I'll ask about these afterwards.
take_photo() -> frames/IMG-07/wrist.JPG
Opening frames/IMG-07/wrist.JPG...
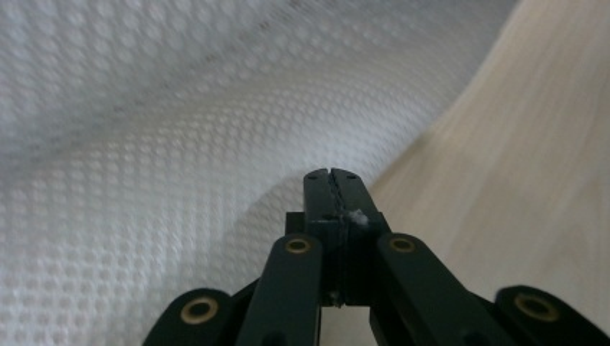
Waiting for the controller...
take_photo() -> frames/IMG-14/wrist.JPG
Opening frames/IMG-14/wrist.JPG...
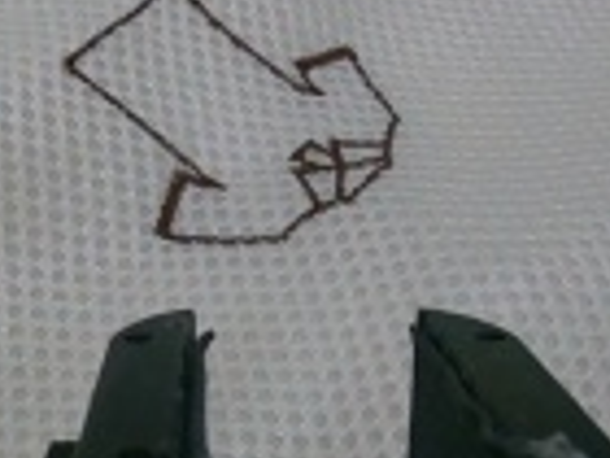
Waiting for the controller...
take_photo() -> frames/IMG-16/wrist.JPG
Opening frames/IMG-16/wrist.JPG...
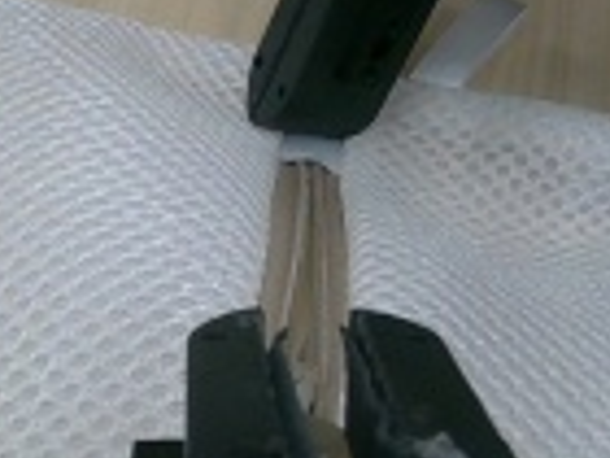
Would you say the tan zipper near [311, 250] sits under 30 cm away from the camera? Yes
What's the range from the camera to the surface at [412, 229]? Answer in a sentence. Along the camera's viewing axis, the surface at [412, 229] is 19.4 cm out.
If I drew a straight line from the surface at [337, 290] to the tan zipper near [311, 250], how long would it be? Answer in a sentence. The vector from the surface at [337, 290] to the tan zipper near [311, 250] has a length of 1.1 cm.
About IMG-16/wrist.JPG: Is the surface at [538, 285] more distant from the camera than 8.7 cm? Yes
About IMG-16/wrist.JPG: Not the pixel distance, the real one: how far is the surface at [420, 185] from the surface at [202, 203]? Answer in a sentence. From the surface at [420, 185] to the surface at [202, 203] it is 4.6 cm.
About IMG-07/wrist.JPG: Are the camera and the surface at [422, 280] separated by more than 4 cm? Yes
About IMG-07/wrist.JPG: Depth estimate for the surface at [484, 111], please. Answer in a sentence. The depth of the surface at [484, 111] is 16.9 cm.
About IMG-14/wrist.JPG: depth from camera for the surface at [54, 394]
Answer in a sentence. The range from the camera to the surface at [54, 394] is 15.9 cm.
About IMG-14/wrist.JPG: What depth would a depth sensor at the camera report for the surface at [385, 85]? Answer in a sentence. The distance between the lens and the surface at [385, 85] is 21.4 cm.
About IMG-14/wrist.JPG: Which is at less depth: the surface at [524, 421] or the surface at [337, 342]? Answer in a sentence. In the comparison between the surface at [524, 421] and the surface at [337, 342], the closer to the camera is the surface at [524, 421].
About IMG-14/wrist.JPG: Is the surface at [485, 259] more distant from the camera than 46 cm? No
